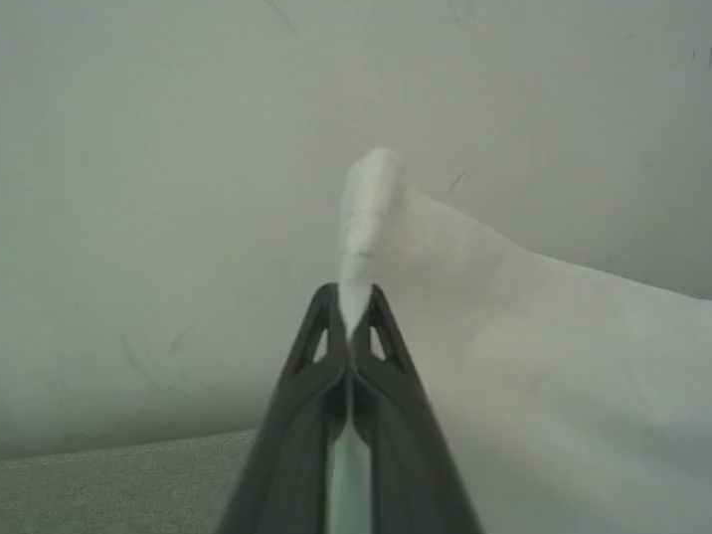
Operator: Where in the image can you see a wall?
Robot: (28, 79)
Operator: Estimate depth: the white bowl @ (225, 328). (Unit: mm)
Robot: not in the image
